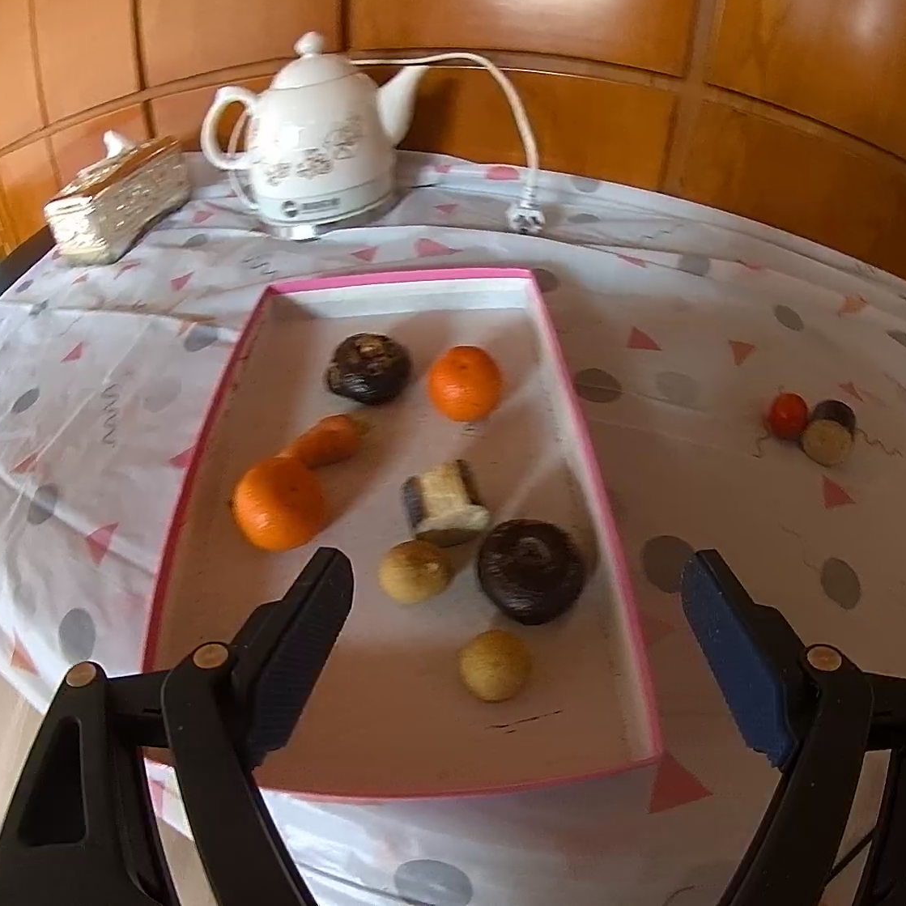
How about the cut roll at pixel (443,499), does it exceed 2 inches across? No.
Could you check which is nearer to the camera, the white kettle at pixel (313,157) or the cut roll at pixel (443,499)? The cut roll.
